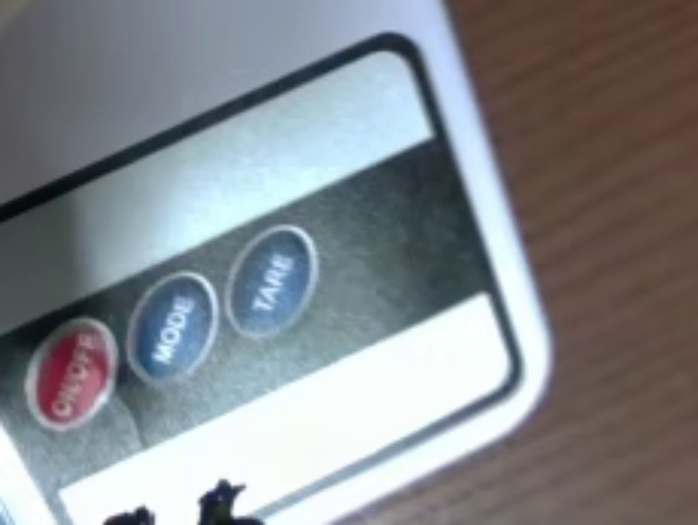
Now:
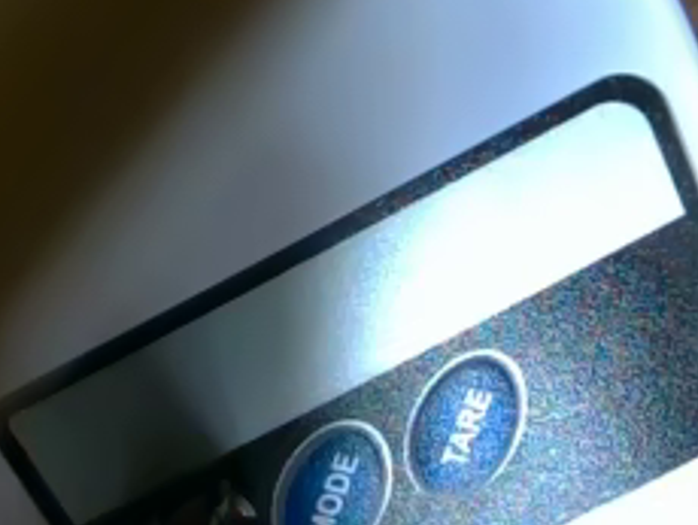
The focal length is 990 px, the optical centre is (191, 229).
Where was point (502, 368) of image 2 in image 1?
[299, 240]
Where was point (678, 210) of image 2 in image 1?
[427, 134]
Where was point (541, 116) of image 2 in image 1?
[331, 58]
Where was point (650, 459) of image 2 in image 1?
[404, 312]
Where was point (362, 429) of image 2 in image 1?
[196, 280]
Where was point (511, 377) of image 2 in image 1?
[306, 247]
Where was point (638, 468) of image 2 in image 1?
[395, 319]
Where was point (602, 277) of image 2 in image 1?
[372, 178]
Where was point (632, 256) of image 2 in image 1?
[394, 164]
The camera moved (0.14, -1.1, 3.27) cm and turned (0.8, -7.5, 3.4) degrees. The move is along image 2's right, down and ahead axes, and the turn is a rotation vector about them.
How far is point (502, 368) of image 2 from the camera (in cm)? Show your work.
In image 1: (299, 240)
Lens distortion: small
Corrected for the turn = (299, 240) rotated by (-0.8, 7.5, -3.4) degrees = (434, 244)
Parallax in y = 244 − 368 = -124 px
Pixels from centre = 244 − 229 = 15 px
Depth = (focal length × move down − pixels from centre × move ahead) / parallax = (990 × (-1.1) − 15 × 3.27) / (-124) = (-1089 − 49.05) / (-124) = -1138.05 / (-124) = 9.2 cm
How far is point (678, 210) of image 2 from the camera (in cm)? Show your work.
In image 1: (427, 134)
Lens distortion: small
Corrected for the turn = (427, 134) rotated by (-0.8, 7.5, -3.4) degrees = (563, 126)
Parallax in x = 563 − 678 = -115 px
Pixels from centre = 563 − 191 = 372 px
Depth = (focal length × move right − pixels from centre × move ahead) / parallax = (990 × 0.14 − 372 × 3.27) / (-115) = (138.6 − 1216.44) / (-115) = -1077.84 / (-115) = 9.4 cm
